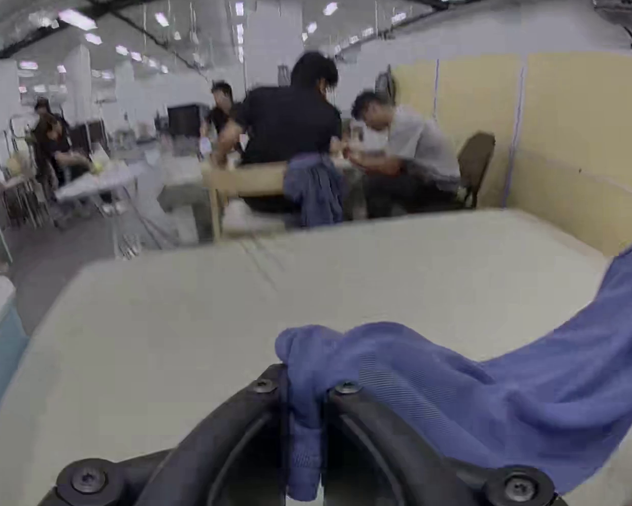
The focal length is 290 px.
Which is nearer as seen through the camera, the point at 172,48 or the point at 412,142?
the point at 412,142

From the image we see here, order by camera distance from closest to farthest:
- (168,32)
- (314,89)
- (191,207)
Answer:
(314,89) → (191,207) → (168,32)

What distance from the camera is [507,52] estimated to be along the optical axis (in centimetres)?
132.3

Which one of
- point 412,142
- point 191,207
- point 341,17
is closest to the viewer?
point 412,142

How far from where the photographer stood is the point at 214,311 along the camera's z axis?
0.675 meters

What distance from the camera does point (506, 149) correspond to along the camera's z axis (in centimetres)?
156.6

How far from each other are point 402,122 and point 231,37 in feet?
20.539

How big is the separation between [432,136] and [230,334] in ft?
4.612

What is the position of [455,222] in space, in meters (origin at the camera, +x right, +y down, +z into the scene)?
(0.570, -0.120, 1.093)

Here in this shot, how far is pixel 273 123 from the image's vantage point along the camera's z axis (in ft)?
3.524

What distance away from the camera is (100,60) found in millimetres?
4562

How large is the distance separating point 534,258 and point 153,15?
816.1 cm

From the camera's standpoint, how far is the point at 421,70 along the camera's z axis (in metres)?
2.299

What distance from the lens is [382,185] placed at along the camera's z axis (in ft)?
5.030

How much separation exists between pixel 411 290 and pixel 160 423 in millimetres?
645

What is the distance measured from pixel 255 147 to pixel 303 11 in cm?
656.7

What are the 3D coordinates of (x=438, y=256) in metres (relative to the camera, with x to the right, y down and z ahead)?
(0.392, 0.013, 0.871)

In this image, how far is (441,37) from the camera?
588.5cm

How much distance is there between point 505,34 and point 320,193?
22.596 feet

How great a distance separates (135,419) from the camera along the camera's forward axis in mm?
402

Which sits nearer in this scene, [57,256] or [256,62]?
[57,256]

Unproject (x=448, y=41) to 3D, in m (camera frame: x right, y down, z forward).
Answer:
(3.531, -5.513, 5.725)
